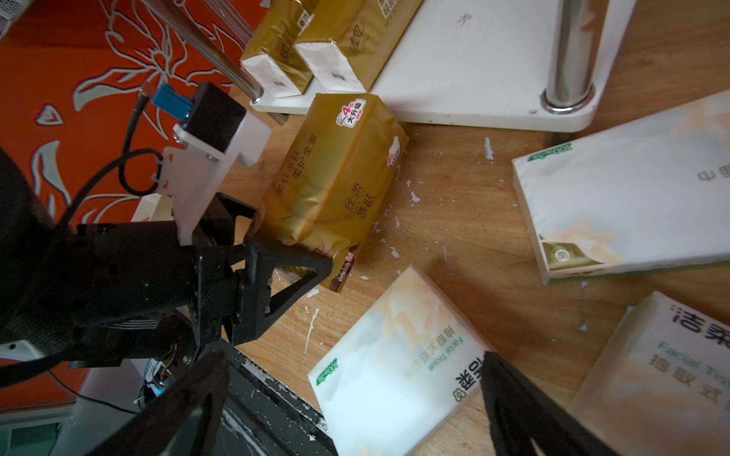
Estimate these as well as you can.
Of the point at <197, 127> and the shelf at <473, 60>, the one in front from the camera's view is the point at <197, 127>.
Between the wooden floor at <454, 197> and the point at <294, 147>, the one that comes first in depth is the point at <294, 147>.
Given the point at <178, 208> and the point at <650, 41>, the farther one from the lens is the point at <650, 41>.
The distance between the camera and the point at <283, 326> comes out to 33.3 centimeters.
